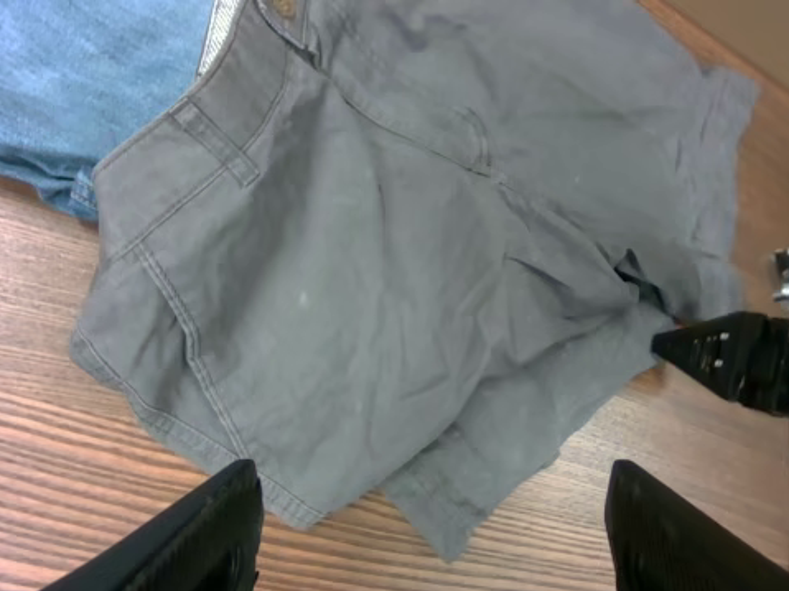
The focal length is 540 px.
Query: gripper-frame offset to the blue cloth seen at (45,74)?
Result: Left by 7.8 in, then up by 2.2 in, then forward by 8.5 in
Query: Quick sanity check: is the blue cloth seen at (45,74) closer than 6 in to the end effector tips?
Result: No
